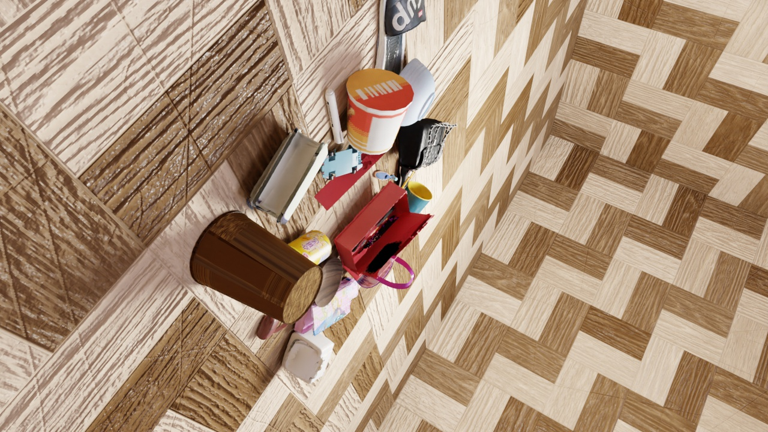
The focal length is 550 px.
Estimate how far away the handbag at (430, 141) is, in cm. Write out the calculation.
Endpoints: (400, 127), (455, 127)
Actual size ≈ 13.6 cm
Apparent size = 455 - 400 = 55 px
Depth = focal length × actual size / apparent size = 550 × 13.6 / 55 = 136.0 cm
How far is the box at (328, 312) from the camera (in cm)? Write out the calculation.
Endpoints: (298, 332), (357, 282)
Actual size ≈ 19.2 cm
Apparent size = √((357 - 298)² + (332 - 282)²) = 77 px
Depth = focal length × actual size / apparent size = 550 × 19.2 / 77 = 137.1 cm
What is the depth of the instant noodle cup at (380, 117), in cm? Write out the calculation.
Endpoints: (379, 68), (379, 155)
Actual size ≈ 16.5 cm
Apparent size = 155 - 68 = 87 px
Depth = focal length × actual size / apparent size = 550 × 16.5 / 87 = 104.3 cm
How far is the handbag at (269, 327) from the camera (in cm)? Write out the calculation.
Endpoints: (261, 317), (284, 328)
Actual size ≈ 5.4 cm
Apparent size = √((284 - 261)² + (328 - 317)²) = 25 px
Depth = focal length × actual size / apparent size = 550 × 5.4 / 25 = 118.8 cm
